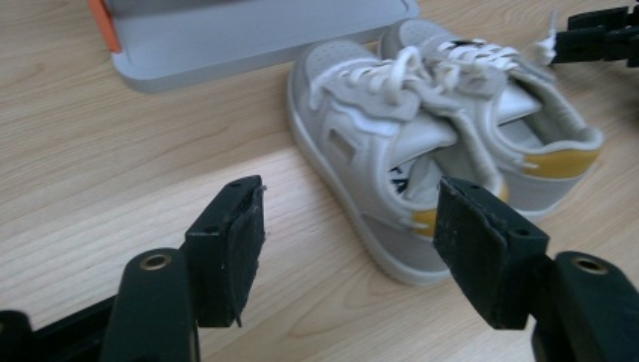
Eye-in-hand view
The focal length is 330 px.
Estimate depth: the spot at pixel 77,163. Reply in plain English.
188 mm, roughly.
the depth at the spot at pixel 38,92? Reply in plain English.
Approximately 207 mm.
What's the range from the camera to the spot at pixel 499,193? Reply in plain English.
It's about 145 mm away.
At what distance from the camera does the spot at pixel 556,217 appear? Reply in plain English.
It's about 211 mm away.
